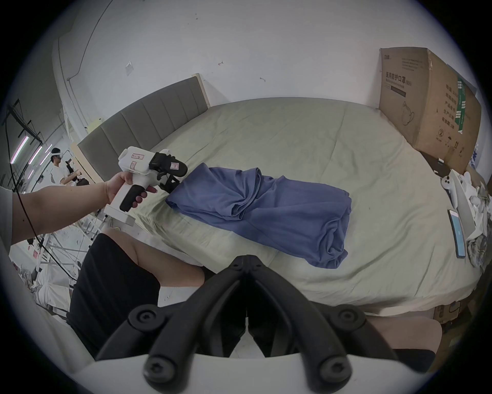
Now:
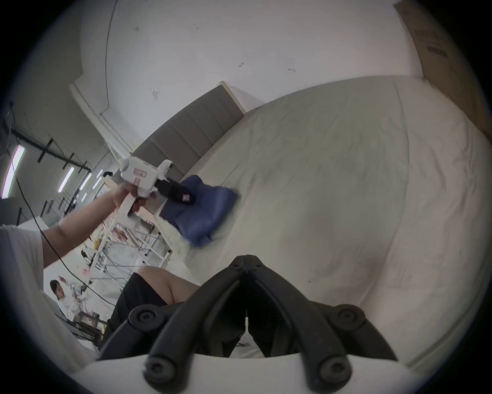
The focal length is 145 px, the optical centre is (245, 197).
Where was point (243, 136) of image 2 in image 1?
[207, 126]
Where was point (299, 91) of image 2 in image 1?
[263, 98]
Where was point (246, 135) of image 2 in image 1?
[210, 126]
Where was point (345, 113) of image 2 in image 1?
[295, 123]
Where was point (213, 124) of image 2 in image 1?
[179, 111]
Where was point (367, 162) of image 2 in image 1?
[301, 155]
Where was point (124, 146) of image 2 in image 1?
[81, 120]
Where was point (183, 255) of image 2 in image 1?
[151, 215]
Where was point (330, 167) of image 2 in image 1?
[274, 155]
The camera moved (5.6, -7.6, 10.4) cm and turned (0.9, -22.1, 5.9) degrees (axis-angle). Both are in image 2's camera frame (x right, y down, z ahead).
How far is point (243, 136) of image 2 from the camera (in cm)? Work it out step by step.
Match in image 1: (207, 126)
Lens distortion: too large to triangulate
Estimated depth ~ 71.6 cm
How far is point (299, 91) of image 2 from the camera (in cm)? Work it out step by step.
Match in image 1: (263, 98)
Lens distortion: too large to triangulate
Estimated depth ~ 80.8 cm
